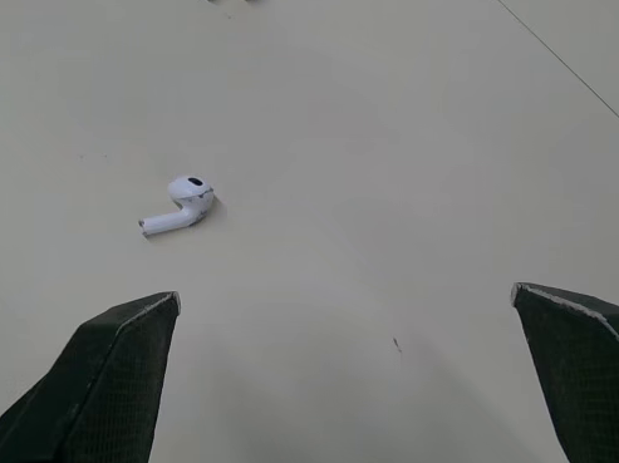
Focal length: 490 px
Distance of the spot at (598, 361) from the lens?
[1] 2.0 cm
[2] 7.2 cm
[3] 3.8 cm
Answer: 2
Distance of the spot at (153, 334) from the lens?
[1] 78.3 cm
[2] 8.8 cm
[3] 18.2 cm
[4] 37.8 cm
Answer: 2
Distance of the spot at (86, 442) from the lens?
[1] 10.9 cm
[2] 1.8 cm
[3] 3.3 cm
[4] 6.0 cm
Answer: 4
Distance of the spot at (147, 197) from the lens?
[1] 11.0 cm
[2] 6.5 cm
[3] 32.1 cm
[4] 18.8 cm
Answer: 4
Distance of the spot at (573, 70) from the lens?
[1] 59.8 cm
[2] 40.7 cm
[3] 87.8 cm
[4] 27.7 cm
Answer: 4
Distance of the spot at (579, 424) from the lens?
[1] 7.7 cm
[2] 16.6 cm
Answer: 1
